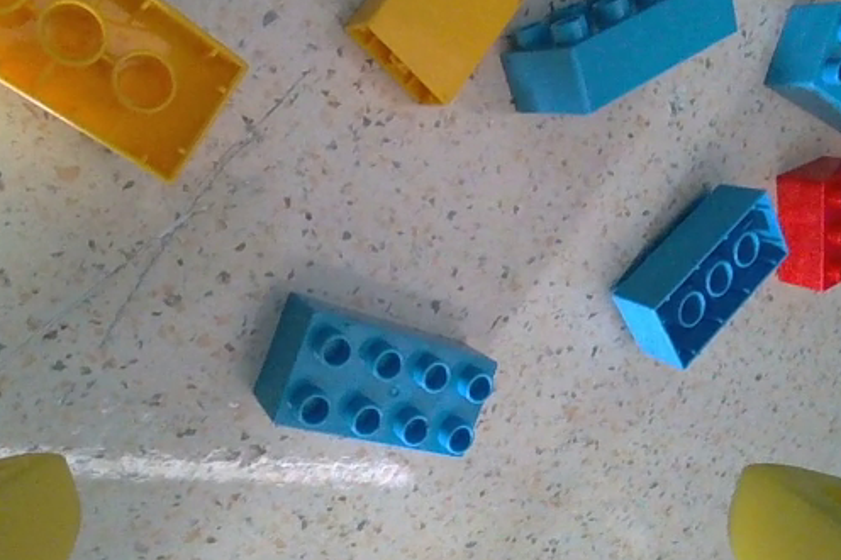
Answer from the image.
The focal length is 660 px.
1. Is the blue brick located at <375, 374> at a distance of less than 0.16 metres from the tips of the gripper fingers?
yes
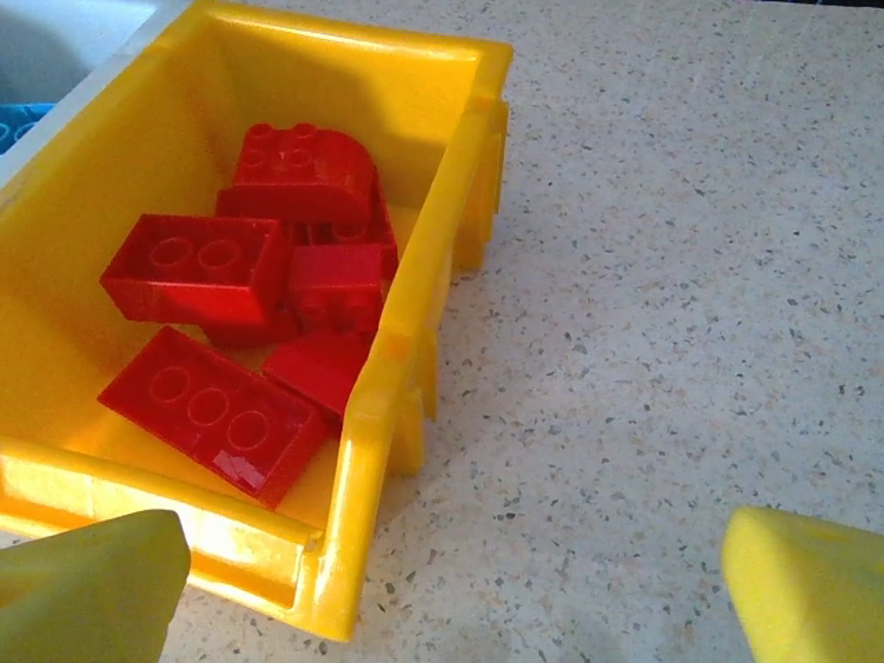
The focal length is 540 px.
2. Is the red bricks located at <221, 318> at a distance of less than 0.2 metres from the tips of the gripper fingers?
yes
